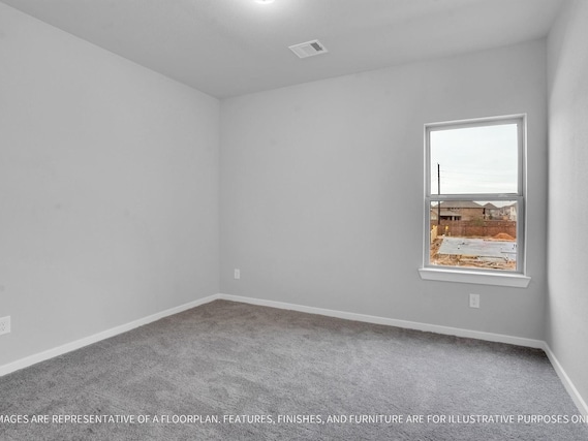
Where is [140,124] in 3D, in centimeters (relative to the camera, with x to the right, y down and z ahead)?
(-150, -94, 335)

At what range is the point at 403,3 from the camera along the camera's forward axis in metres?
2.30

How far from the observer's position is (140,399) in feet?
6.79

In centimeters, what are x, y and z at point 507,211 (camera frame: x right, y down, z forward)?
(192, -8, 294)

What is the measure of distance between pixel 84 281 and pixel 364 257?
256 centimetres

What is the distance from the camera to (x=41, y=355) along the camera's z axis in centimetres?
260

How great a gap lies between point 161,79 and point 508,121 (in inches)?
135

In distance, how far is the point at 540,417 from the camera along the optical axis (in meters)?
1.81

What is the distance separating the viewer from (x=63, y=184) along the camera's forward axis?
2757 millimetres

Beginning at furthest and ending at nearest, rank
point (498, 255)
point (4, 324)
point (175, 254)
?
point (175, 254), point (498, 255), point (4, 324)

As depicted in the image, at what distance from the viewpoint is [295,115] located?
3.83 m

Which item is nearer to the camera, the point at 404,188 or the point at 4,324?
the point at 4,324

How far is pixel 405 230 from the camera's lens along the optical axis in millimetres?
3247

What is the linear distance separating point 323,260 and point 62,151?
8.41 feet

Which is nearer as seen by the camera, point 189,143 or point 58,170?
point 58,170

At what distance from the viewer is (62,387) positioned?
2210 millimetres

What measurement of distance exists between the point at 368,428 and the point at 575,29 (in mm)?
2673

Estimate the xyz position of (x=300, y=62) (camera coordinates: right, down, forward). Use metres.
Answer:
(0.06, -1.52, 3.24)

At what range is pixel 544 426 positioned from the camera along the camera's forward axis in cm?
175

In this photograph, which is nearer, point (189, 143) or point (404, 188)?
point (404, 188)

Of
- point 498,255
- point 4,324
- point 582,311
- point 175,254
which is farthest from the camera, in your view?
point 175,254

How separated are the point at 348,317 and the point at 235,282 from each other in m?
1.55

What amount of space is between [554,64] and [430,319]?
7.64 feet
